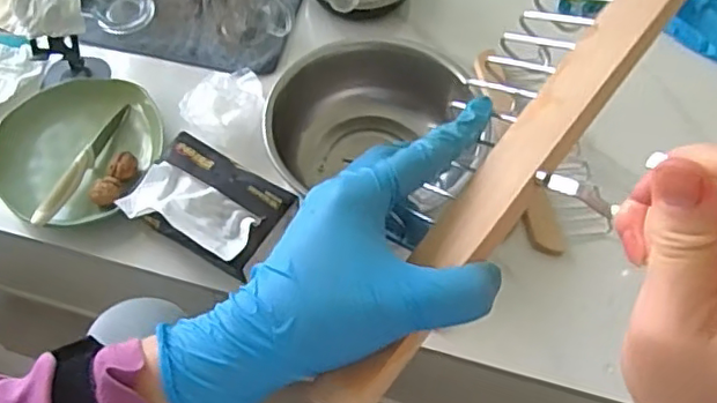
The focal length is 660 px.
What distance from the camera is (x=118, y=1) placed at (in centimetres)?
85.5

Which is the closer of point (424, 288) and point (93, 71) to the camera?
point (424, 288)

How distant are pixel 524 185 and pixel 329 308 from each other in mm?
103

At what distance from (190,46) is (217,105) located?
15.3 centimetres

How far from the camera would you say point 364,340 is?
275mm

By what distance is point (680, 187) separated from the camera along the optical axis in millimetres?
221

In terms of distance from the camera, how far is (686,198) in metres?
0.22

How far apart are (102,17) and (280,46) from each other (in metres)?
0.26

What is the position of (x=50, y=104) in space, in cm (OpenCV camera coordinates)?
(-38.4, -12.1, 77.7)

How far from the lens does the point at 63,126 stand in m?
0.76

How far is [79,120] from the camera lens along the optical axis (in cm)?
77.2

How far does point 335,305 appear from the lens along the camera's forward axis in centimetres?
26.8

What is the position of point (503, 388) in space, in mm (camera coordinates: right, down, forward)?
(197, 263, 962)

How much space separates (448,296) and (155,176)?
1.560 feet

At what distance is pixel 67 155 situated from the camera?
29.29 inches

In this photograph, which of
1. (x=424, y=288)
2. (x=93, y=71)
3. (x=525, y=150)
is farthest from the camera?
(x=93, y=71)

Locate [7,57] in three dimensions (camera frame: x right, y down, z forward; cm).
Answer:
(-46.9, -19.3, 82.6)

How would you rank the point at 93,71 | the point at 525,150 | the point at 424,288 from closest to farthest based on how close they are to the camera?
the point at 424,288 < the point at 525,150 < the point at 93,71

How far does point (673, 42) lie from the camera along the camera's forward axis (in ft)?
2.76

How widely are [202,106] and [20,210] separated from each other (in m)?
0.23

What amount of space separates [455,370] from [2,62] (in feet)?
2.48
